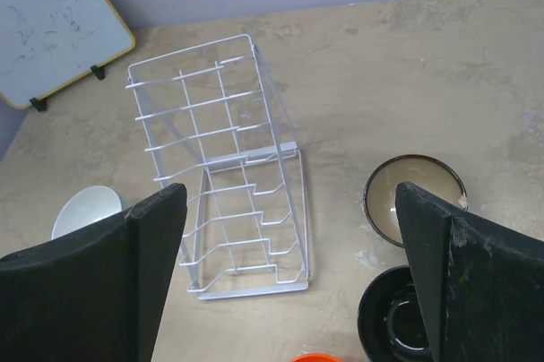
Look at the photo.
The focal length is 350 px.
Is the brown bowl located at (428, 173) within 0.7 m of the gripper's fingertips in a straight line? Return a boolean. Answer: true
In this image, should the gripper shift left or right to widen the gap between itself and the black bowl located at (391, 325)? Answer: left
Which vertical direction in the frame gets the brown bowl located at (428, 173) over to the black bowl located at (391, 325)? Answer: down
